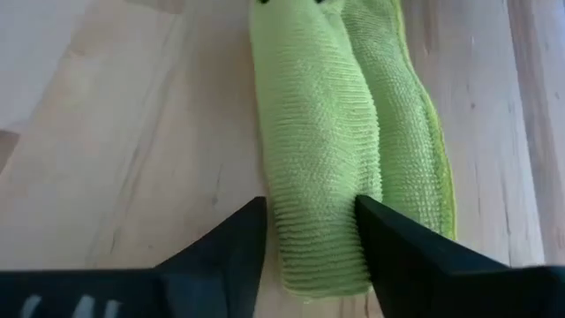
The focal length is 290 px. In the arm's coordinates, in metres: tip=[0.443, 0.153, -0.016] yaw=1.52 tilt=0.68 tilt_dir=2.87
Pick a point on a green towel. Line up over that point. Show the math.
Green towel: at (351, 136)
Going straight down, the gripper lands at: (311, 208)
Error right in the image ≈ 0.012 m
Error up in the image ≈ 0.025 m
Image right, in the arm's axes = (cos(yaw), sin(yaw)) = (cos(1.52), sin(1.52)) = (0.051, 0.999)
Image up, in the arm's axes = (-sin(yaw), cos(yaw)) = (-0.999, 0.051)
Move = error right · image right + error up · image up = 0.012 · (0.051, 0.999) + 0.025 · (-0.999, 0.051) = (-0.024, 0.013) m
Target = tip + move = (0.443, 0.153) + (-0.024, 0.013) = (0.419, 0.166) m
Distance to move = √((-0.024)² + 0.013²) = 0.027 m
Lined up already (within 0.02 m)? 0.027 ≥ 0.02, so no
